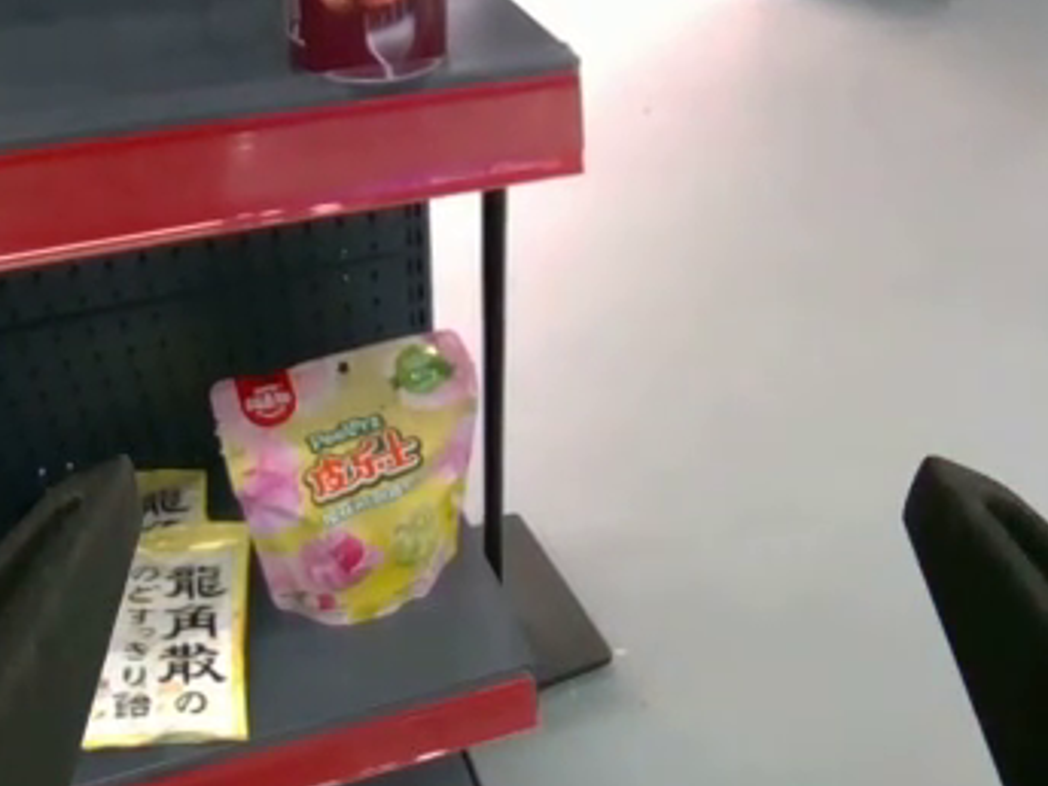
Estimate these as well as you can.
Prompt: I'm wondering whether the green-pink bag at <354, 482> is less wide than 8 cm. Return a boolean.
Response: false

